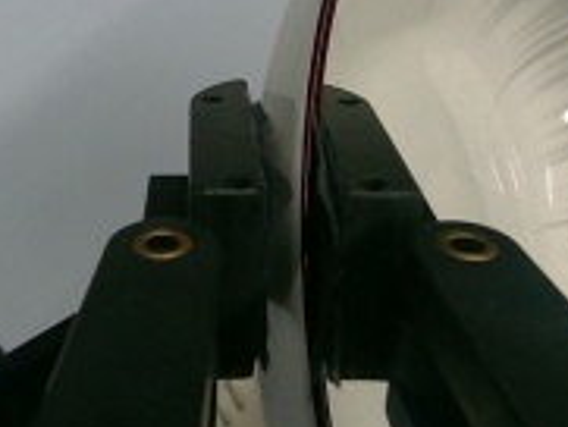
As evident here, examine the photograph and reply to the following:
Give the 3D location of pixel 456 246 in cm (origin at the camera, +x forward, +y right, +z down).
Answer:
(8.2, 2.0, 0.4)

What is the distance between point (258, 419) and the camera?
0.255 metres

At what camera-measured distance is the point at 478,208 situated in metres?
0.196

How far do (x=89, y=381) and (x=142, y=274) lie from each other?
1.6 centimetres

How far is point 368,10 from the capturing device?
0.168 metres

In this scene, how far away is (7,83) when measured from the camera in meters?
0.263

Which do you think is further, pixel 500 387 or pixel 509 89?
pixel 509 89

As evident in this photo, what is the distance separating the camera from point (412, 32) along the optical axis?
0.181 meters

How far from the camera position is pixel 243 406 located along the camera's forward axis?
255mm

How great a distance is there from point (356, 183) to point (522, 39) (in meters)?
0.132

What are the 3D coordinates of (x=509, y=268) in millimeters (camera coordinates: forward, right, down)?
(76, 24, 6)

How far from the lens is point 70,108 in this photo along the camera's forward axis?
0.268 m

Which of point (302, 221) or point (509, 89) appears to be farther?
point (509, 89)

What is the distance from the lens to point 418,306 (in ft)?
0.255

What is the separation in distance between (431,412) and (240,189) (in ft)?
0.112

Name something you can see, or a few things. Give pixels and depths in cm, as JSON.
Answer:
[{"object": "bowl", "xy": [487, 108], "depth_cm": 19.8}]

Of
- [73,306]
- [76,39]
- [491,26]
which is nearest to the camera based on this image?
[491,26]
